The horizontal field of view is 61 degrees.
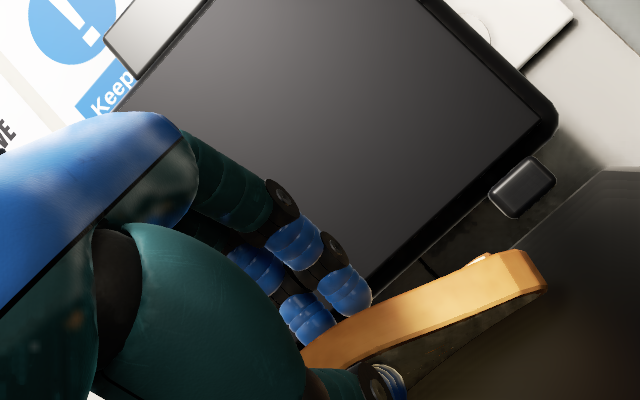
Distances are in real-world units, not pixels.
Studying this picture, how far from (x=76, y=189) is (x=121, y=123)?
0.104 ft

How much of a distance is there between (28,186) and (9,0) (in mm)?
468

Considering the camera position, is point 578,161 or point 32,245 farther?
point 578,161

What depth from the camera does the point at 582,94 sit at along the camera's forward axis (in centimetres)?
36.6

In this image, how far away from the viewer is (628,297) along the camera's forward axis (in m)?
0.133

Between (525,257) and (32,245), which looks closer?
(32,245)

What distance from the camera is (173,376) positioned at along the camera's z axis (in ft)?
0.275

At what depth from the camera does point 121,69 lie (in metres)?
0.439

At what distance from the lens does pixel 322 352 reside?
0.155 m

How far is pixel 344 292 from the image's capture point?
0.579 ft

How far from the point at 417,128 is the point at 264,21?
0.368 feet

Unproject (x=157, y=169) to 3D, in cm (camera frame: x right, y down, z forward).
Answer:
(-3.2, -0.6, 10.9)

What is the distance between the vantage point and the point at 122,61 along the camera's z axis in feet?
1.190

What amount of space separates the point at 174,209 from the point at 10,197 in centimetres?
4.2

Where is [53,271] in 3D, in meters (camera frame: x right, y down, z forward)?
(-0.034, 0.009, 0.069)

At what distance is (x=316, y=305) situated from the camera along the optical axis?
0.185m

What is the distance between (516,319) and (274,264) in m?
0.082

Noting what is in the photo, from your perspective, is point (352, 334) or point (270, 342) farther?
point (352, 334)

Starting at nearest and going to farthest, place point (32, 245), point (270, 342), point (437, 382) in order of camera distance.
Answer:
point (32, 245), point (270, 342), point (437, 382)

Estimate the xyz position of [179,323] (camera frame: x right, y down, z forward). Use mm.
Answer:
(-21, 19, 83)

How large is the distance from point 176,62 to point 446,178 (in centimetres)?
18.1

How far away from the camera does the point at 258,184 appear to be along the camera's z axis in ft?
0.519

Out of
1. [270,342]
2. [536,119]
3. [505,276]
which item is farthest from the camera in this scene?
[536,119]
